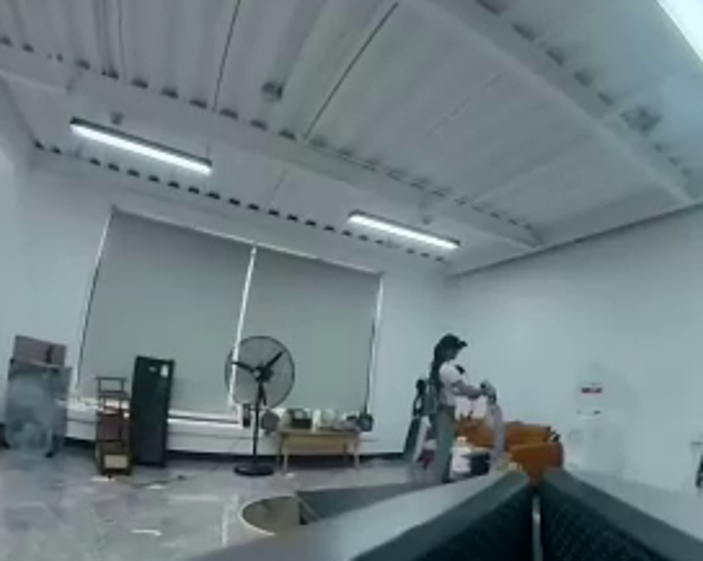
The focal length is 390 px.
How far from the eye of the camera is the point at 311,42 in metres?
2.114

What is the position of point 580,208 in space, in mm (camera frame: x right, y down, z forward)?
(2110, -711, 3208)

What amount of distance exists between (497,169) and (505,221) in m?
1.009

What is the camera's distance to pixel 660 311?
254.6cm

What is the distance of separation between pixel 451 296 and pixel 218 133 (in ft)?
12.179

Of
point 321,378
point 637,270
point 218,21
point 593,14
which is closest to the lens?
point 593,14

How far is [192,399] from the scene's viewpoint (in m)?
4.427

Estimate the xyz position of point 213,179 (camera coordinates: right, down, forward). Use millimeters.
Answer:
(-1484, -1025, 4301)

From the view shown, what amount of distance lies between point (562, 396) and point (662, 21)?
132.84 inches

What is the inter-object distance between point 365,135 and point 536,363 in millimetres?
2852

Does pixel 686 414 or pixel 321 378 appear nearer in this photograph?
pixel 686 414

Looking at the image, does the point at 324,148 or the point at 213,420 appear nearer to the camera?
the point at 324,148

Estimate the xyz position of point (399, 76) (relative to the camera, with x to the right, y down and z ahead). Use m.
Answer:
(0.214, -1.217, 2.211)

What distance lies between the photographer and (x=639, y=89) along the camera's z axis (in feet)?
5.418

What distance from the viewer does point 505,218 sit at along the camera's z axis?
150.47 inches

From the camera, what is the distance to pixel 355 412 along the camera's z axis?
5008 millimetres

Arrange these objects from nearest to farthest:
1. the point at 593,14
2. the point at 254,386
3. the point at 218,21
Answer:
the point at 593,14 → the point at 218,21 → the point at 254,386

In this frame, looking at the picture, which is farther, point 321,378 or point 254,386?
point 321,378

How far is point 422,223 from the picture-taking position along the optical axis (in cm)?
431.7

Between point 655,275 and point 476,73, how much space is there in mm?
2336

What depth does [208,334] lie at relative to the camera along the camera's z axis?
462.5 cm

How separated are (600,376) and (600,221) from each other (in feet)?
4.878

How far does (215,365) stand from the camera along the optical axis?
459.4 cm
